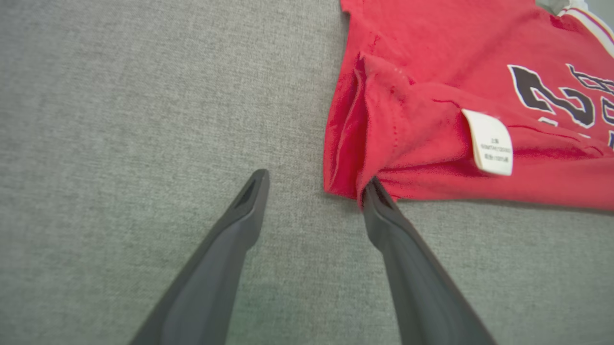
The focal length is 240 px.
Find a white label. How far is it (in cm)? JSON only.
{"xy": [493, 152], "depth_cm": 10.8}
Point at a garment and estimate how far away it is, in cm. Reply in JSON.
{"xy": [497, 59], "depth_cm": 17.0}
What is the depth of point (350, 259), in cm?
10.5
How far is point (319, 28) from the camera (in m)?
0.139
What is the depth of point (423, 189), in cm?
11.4
